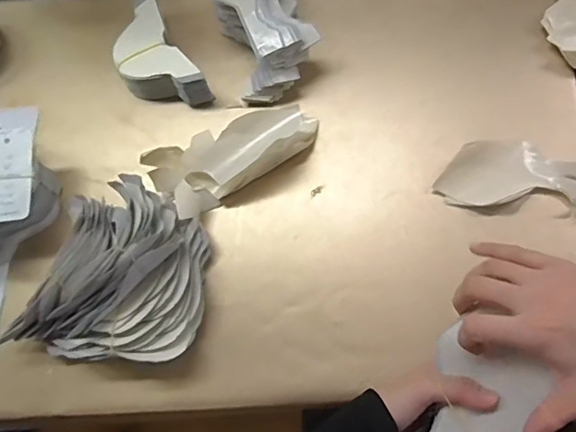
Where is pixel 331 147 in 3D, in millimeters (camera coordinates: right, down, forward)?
(53, -82, 608)

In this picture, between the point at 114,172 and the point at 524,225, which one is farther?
the point at 114,172

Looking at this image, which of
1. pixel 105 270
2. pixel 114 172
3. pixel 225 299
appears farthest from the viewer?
pixel 114 172

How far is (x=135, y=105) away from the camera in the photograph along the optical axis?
663 mm

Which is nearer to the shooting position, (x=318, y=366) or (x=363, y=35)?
(x=318, y=366)

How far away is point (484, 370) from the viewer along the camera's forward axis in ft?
1.275

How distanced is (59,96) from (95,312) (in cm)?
29.8

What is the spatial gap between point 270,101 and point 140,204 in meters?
0.193

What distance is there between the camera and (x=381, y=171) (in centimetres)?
58.9

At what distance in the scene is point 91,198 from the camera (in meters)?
0.622

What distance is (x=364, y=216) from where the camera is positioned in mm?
582

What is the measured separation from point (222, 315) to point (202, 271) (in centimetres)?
5.2

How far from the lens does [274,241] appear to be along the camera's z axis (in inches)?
23.13

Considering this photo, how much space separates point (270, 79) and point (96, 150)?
0.228 m

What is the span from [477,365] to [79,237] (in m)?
0.398

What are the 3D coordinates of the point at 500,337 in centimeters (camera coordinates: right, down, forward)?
(14.7, 8.3, 35.0)

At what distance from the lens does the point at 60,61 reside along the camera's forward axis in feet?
2.273

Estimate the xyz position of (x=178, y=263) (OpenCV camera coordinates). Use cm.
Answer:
(-11.1, 4.7, 56.6)

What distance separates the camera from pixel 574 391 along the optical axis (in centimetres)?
33.3

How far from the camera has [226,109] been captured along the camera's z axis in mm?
642

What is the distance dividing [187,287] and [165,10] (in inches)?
15.14

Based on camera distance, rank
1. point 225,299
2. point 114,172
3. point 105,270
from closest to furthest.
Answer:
point 105,270 < point 225,299 < point 114,172

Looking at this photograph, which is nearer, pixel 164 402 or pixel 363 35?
pixel 164 402
